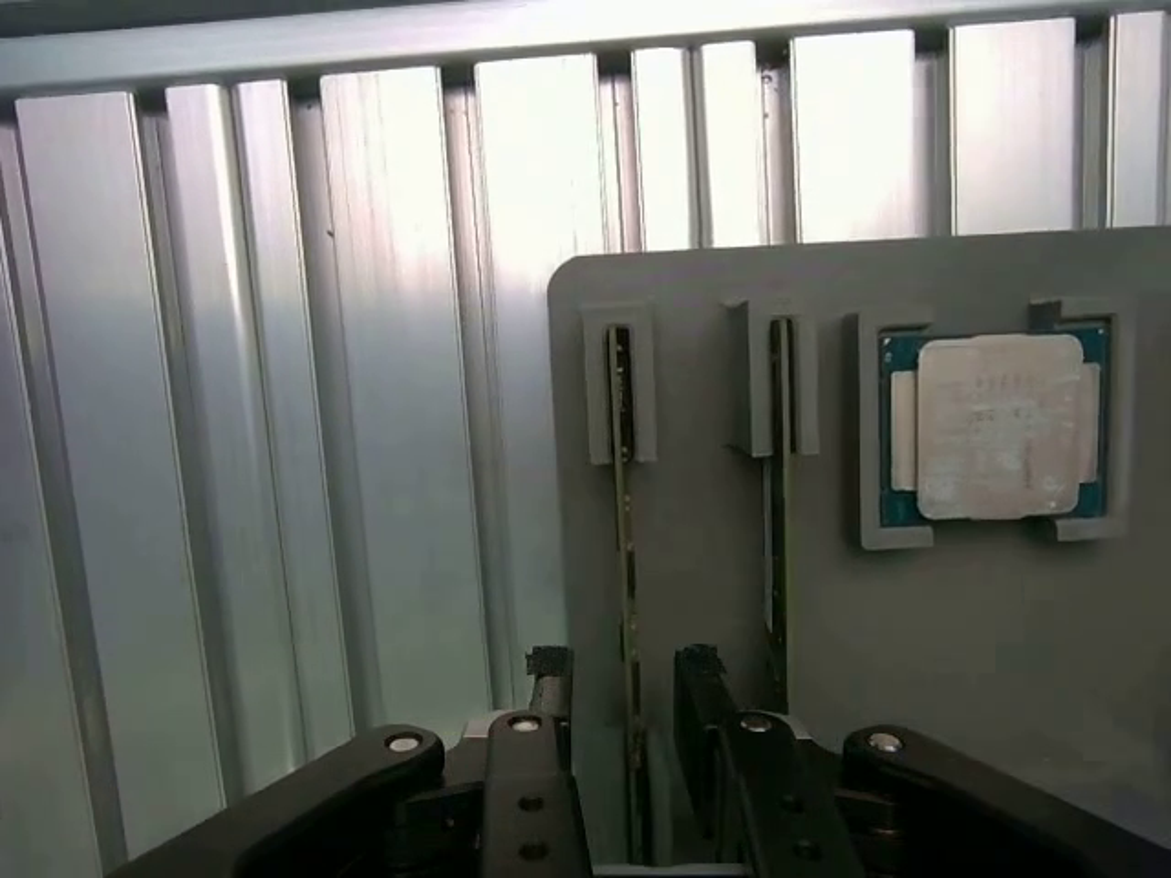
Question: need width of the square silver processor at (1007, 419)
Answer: The square silver processor at (1007, 419): about 43mm.

